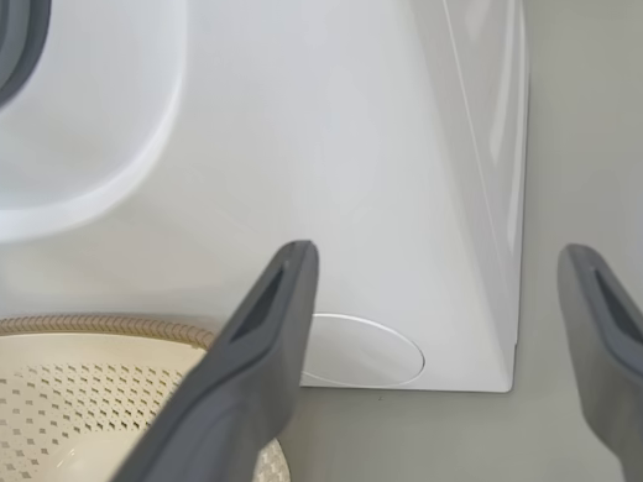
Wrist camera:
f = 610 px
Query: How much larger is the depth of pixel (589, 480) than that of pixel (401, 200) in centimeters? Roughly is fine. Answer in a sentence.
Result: From the camera, pixel (589, 480) is more distant than pixel (401, 200) by 11cm.
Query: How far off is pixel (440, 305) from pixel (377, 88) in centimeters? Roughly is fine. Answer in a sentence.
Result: The estimated distance from pixel (440, 305) to pixel (377, 88) is 16cm.
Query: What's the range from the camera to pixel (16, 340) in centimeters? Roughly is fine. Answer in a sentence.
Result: Pixel (16, 340) has a depth from the camera of 49cm.
